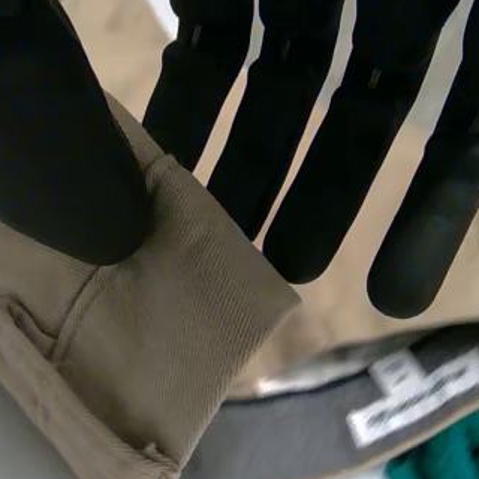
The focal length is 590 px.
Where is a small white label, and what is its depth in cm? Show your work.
Position in the image: (413, 400)
Endpoints: (404, 363), (429, 414)
Size in pixels = √((429 - 404)² + (414 - 363)²) = 57 px
Real size ≈ 2.8 cm
Depth = focal length · real size / size in pixels = 590 · 2.8 / 57 = 29.0 cm
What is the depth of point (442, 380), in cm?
28.4
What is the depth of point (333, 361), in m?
0.297
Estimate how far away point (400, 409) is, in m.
0.283
